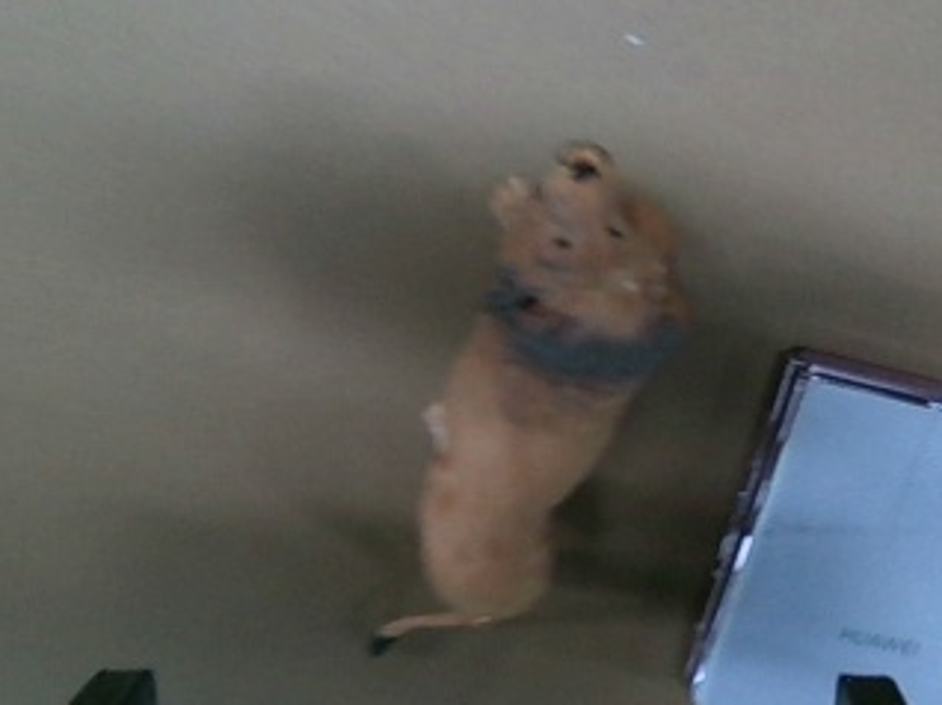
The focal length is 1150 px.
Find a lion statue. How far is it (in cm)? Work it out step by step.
Location: (540, 419)
Edges: (449, 373), (616, 425)
Size in the image = √((616 - 449)² + (425 - 373)²) = 175 px
True size ≈ 3.2 cm
Distance = focal length × true size / size in the image = 1150 × 3.2 / 175 = 21.0 cm
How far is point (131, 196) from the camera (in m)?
0.233
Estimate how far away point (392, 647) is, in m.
0.263
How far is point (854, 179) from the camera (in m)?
0.245
